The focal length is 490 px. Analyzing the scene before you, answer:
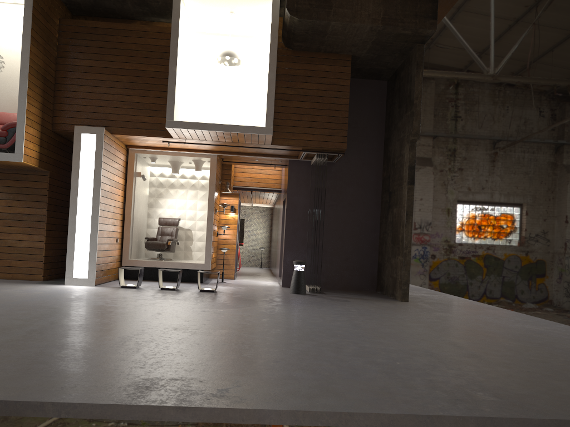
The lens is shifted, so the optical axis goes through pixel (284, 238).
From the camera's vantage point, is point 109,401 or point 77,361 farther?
point 77,361

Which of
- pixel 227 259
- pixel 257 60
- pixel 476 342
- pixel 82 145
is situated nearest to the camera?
pixel 476 342

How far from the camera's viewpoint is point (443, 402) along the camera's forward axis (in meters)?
3.30

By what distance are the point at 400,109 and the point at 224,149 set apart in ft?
12.9

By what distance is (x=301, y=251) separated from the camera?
11.7 metres

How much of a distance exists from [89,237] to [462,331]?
6.94 meters

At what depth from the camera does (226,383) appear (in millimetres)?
3466

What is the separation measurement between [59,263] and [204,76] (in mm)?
5205

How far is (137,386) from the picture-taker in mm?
3288

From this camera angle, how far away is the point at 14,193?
992cm

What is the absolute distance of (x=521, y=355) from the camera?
503cm

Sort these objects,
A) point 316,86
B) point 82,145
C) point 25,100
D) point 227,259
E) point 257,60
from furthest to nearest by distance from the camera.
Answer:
point 227,259, point 257,60, point 316,86, point 82,145, point 25,100

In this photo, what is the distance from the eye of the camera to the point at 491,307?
9577 mm

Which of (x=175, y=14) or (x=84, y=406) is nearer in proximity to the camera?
(x=84, y=406)

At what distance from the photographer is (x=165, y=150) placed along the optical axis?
11.2 meters

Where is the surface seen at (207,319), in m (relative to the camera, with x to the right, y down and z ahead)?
(-0.98, 1.03, 6.25)

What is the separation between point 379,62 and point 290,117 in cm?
238

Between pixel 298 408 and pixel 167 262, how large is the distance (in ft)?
28.8

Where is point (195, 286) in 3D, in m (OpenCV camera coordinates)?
(-1.92, 1.04, 10.60)

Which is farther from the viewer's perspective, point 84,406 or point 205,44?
point 205,44

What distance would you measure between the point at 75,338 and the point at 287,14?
6.94 metres

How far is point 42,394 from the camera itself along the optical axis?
9.89 ft

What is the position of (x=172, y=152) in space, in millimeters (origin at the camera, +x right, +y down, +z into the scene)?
(-2587, -1974, 11371)
